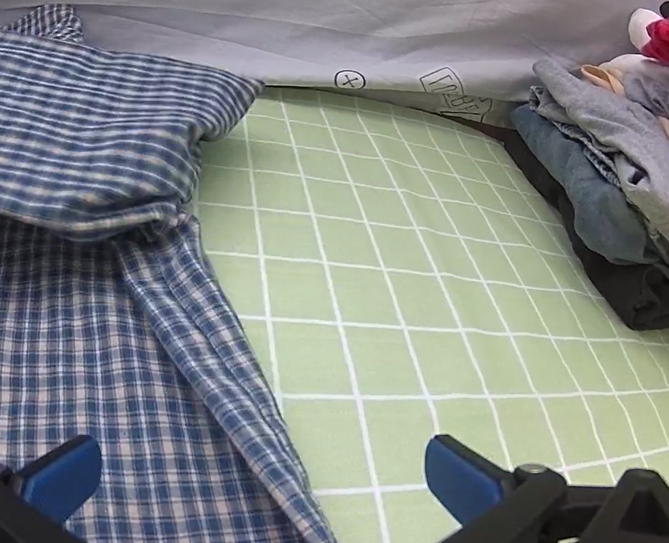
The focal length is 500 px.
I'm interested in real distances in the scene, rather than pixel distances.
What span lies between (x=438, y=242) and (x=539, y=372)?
4.57 inches

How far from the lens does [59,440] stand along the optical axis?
6.46 inches

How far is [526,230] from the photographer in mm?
411

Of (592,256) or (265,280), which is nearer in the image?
(265,280)

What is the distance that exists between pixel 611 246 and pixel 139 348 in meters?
0.334

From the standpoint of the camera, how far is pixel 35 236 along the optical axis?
0.235 m

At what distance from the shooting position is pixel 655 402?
301 mm

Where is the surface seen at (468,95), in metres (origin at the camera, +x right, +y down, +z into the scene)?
(0.142, -0.183, 0.491)

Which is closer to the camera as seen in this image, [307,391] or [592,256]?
[307,391]

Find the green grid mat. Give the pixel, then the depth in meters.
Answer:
(392, 279), 0.303 meters

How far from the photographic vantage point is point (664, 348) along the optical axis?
35.9 centimetres

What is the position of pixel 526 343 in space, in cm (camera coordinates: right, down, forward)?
(12.2, 4.3, 29.9)

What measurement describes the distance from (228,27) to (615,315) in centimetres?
42.6

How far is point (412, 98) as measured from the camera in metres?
0.499

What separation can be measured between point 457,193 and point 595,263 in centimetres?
13.2

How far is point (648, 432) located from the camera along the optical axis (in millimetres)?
276

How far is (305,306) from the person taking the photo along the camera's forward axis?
0.863ft

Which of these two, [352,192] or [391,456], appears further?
[352,192]
